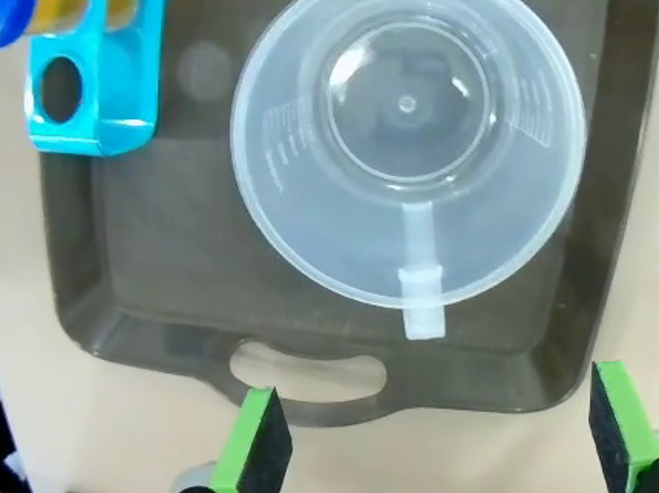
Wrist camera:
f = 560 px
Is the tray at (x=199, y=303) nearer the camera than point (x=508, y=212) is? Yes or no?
No.

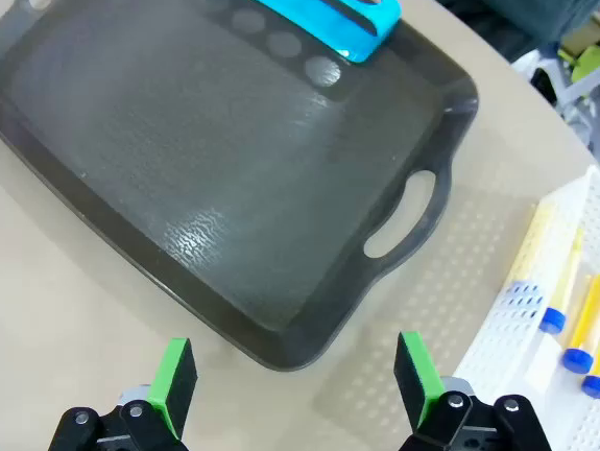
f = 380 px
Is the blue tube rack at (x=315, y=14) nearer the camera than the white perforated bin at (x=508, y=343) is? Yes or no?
No.

